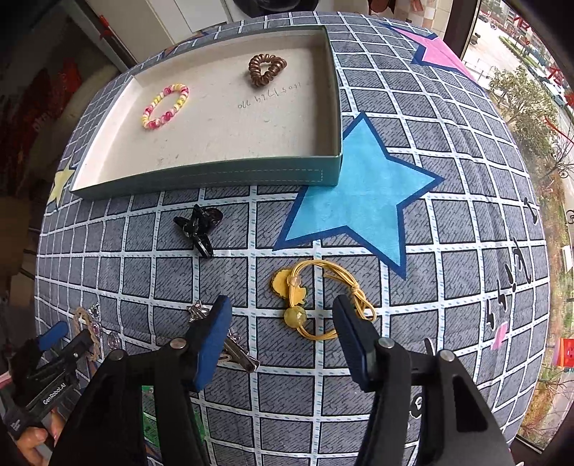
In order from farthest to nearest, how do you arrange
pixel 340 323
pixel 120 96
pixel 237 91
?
pixel 120 96 > pixel 237 91 > pixel 340 323

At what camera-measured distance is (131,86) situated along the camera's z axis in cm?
21.0

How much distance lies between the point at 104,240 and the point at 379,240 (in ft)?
0.818

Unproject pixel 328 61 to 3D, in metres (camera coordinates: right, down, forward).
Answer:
(0.046, -0.177, 0.154)

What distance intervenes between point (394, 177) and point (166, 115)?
0.748 ft

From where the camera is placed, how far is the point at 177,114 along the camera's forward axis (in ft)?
0.616

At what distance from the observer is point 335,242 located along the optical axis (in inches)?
5.43

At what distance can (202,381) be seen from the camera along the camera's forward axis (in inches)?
2.50

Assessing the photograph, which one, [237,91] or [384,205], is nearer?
[384,205]

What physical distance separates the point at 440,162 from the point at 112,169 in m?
0.336

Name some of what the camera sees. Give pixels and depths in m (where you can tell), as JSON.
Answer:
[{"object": "yellow elastic hair tie", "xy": [295, 316]}, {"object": "teal open box", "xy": [215, 179], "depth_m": 0.148}, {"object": "pink-yellow bracelet", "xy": [165, 106]}, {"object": "brown coil tie", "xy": [267, 70]}]

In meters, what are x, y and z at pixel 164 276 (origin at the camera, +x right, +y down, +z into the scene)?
(-0.090, 0.025, 0.154)

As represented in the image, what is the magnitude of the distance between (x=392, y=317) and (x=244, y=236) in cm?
11.1

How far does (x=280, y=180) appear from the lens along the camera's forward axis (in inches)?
5.67

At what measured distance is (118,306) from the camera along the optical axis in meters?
0.156

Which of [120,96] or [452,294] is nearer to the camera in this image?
[452,294]

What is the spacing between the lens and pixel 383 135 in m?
0.148

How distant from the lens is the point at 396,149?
14.4 cm
